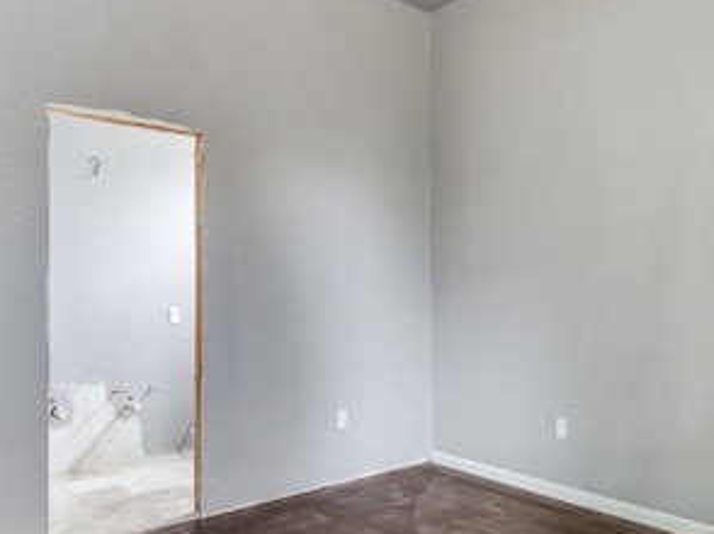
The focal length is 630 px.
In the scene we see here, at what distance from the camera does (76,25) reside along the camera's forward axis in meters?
3.14

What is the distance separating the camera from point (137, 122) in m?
3.30

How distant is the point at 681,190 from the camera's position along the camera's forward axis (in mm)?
3073

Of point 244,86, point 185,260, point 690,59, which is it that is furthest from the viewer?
point 185,260

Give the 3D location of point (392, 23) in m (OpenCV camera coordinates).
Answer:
(0.27, -1.63, 4.42)

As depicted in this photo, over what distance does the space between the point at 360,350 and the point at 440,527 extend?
51.5 inches

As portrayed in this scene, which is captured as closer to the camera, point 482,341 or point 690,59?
point 690,59

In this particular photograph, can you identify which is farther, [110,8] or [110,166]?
[110,166]

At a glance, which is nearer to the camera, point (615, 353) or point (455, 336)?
point (615, 353)

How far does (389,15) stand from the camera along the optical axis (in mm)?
4416

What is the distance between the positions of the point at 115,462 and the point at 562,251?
3606mm

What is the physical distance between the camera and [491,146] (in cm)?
410

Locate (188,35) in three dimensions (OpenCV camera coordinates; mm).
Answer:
(-862, -1191, 3500)

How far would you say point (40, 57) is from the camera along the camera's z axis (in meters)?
3.04

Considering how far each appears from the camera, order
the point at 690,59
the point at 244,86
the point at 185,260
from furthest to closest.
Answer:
the point at 185,260, the point at 244,86, the point at 690,59

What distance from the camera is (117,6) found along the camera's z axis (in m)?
3.28

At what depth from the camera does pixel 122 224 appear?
16.4 feet

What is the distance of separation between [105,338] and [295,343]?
6.22 ft

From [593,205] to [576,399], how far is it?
111 cm

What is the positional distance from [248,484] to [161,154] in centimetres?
276

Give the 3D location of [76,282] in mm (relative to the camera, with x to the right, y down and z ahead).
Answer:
(-2045, 149, 4822)

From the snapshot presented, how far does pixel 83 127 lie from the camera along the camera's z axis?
4.86 m

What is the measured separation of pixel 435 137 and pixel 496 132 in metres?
0.56
